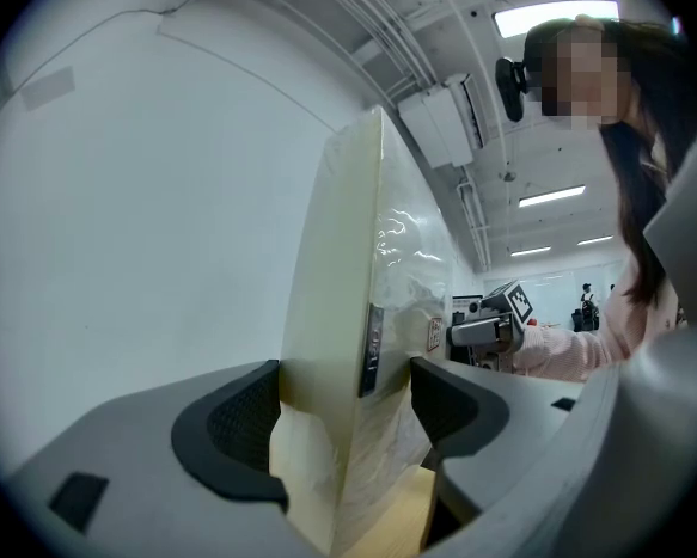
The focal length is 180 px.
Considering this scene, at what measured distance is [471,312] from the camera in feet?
0.95

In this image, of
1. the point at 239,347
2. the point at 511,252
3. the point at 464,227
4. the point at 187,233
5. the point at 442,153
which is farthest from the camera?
the point at 511,252

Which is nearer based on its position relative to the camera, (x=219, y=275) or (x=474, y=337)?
(x=474, y=337)

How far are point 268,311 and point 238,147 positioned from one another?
23.67 inches

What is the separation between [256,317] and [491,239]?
5377mm

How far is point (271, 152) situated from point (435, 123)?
5.778 feet

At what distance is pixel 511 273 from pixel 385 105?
577.7 centimetres

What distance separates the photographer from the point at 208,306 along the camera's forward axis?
0.43 m

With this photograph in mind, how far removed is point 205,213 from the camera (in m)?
0.44

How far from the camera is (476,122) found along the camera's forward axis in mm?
1267

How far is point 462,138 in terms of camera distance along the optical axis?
143.1 cm

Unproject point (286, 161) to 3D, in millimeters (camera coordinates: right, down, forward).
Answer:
(-264, -491, 655)

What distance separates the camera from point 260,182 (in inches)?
22.50

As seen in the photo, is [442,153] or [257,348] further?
[442,153]

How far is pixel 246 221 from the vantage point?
0.54 m

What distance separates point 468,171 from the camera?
76.61 inches

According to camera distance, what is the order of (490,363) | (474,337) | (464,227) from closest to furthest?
(474,337) < (490,363) < (464,227)

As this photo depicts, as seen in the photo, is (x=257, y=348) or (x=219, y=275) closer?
(x=219, y=275)

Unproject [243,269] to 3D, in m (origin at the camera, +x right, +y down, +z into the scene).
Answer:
(-0.328, -0.028, 0.519)

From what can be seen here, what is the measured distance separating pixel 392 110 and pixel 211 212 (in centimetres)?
209.1

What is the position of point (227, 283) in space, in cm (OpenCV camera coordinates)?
(-35.8, 1.6, 48.1)

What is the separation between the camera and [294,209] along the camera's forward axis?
674mm

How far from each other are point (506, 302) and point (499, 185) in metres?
3.93
